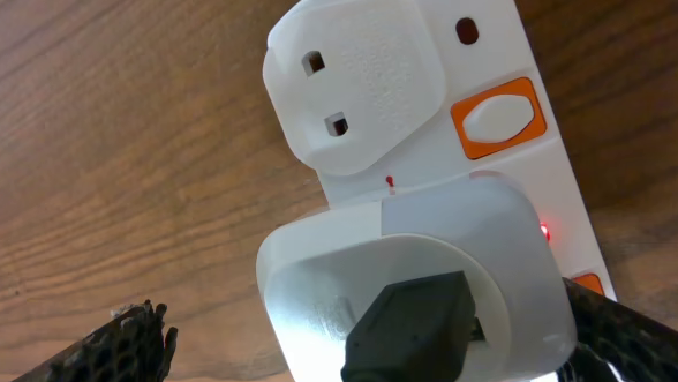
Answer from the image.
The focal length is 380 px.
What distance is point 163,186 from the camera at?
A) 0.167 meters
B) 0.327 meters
A)
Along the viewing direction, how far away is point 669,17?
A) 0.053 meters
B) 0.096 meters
B)
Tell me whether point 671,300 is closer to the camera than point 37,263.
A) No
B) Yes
B)
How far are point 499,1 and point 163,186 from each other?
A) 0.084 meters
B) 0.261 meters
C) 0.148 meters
C)
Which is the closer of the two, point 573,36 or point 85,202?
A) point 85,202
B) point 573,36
B)
